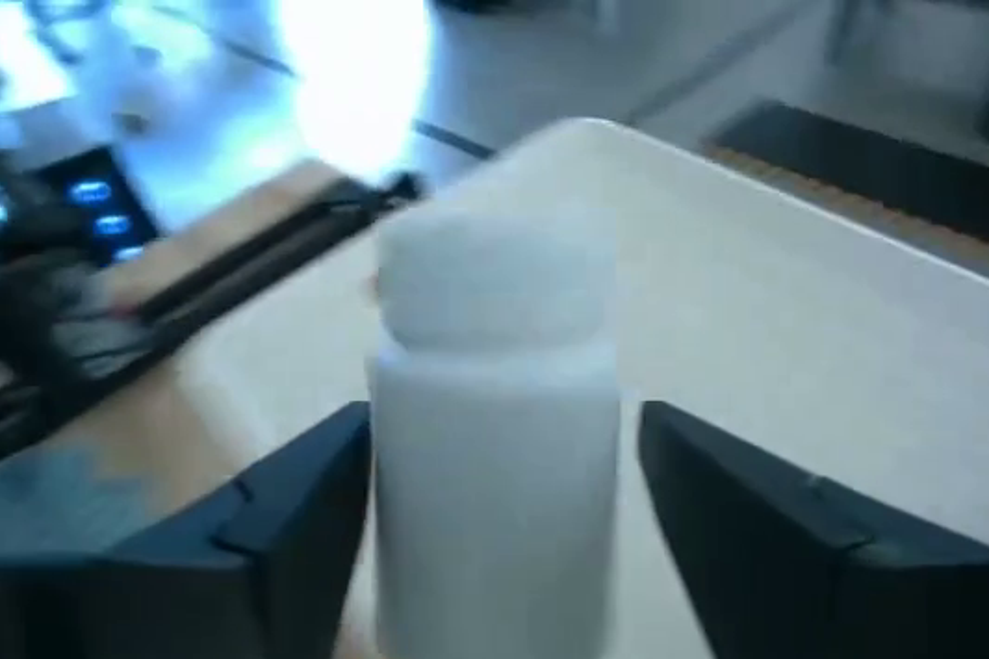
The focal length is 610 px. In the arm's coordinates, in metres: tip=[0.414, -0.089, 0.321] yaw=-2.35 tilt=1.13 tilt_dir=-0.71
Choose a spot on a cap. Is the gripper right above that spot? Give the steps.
Cap: pixel (496, 279)
Where the gripper would land: (522, 437)
Offset right in the image ≈ 0.000 m
Offset up in the image ≈ 0.004 m
Image right, in the arm's axes = (cos(yaw), sin(yaw)) = (cos(-2.35), sin(-2.35)) = (-0.703, -0.711)
Image up, in the arm's axes = (-sin(yaw), cos(yaw)) = (0.711, -0.703)
Move = offset right × image right + offset up × image up = 0.000 × (-0.703, -0.711) + 0.004 × (0.711, -0.703) = (0.003, -0.003) m
New position = tip + move = (0.414, -0.089) + (0.003, -0.003) = (0.417, -0.092) m
Length of the move = √(0.003² + (-0.003)²) = 0.004 m
Lined up (within 0.02 m)? 0.004 < 0.02, so yes
